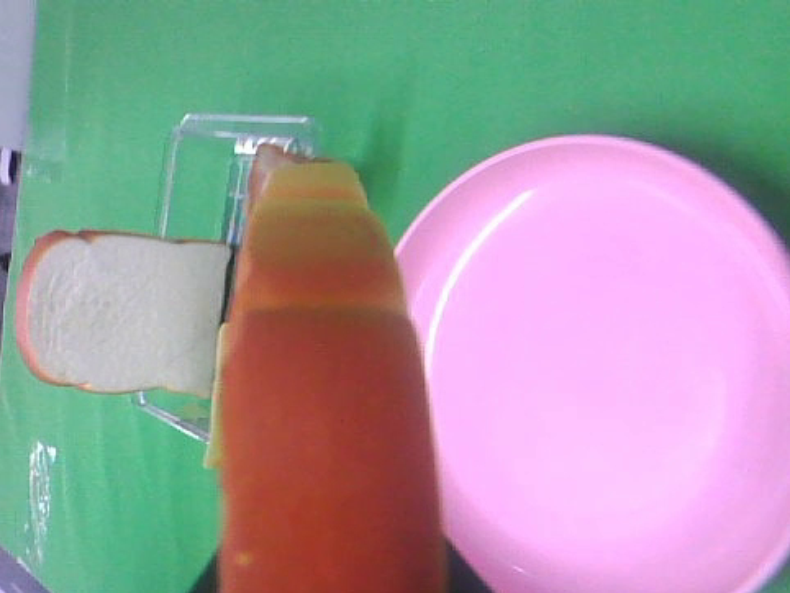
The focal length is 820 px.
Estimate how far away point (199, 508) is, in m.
0.572
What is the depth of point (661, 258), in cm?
33.5
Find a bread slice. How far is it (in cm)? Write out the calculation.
Location: (115, 310)
Endpoints: (110, 393), (127, 234)
Span in the image = √((127 − 110)² + (393 − 234)²) = 160 px
Actual span ≈ 9.7 cm
Distance = focal length × actual span / span in the image = 820 × 9.7 / 160 = 49.7 cm
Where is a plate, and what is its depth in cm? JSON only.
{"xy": [630, 367], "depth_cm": 33.9}
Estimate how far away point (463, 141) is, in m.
0.423
